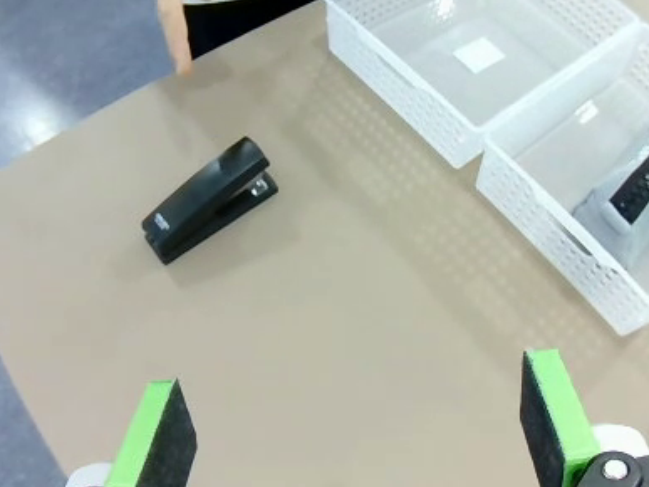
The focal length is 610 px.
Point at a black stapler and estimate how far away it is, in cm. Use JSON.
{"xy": [232, 185], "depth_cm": 47.9}
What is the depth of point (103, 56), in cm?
184.5
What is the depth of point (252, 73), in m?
0.606
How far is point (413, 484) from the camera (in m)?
0.411
